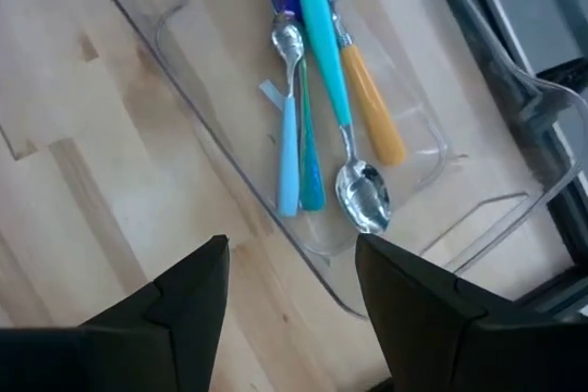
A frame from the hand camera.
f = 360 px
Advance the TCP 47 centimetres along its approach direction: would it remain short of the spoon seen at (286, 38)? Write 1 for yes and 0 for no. 0
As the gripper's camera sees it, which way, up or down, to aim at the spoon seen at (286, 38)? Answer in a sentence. To point right at the spoon seen at (286, 38), the image-frame shift for the gripper is up.
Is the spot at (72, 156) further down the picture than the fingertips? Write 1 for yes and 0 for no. 0.
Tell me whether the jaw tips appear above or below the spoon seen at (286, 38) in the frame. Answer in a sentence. In the frame, the jaw tips are below the spoon seen at (286, 38).
